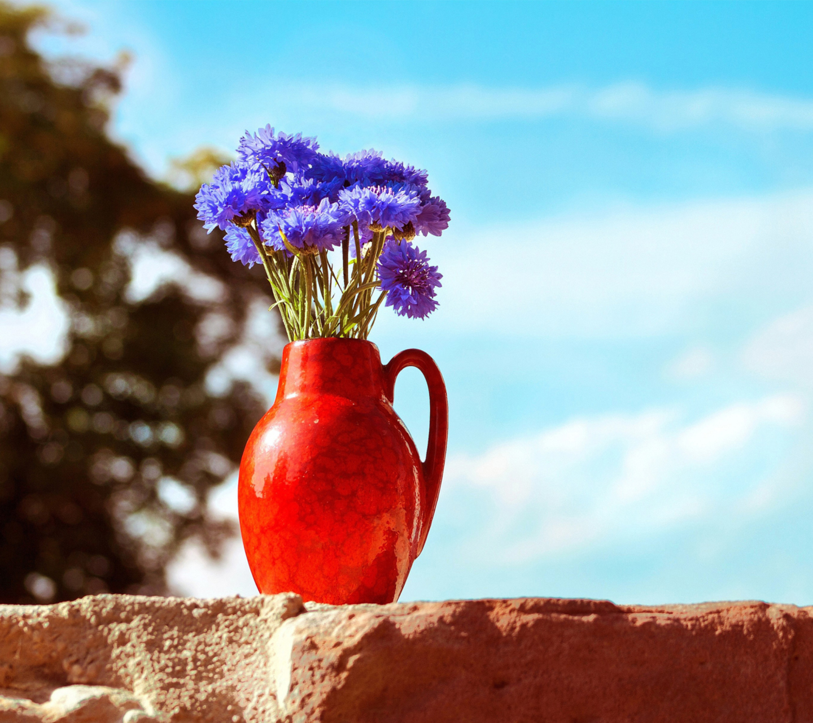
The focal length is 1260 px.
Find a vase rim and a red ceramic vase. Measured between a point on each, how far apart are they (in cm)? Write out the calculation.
Vase rim: pixel (328, 342), depth ≈ 75.0 cm
Red ceramic vase: pixel (339, 475), depth ≈ 71.3 cm
Difference across the image ≈ 7.7 cm
Depth difference = 75.0 − 71.3 = 3.7 cm
Straight-line distance = √(difference across the image² + depth difference²) = √(7.7² + 3.7²) = 8.5 cm
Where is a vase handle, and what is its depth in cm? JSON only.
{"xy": [434, 423], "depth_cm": 79.4}
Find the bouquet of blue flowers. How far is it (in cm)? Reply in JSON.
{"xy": [324, 227], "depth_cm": 71.5}
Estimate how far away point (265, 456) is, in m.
0.732
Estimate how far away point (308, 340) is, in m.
0.756
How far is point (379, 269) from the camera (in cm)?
75.7
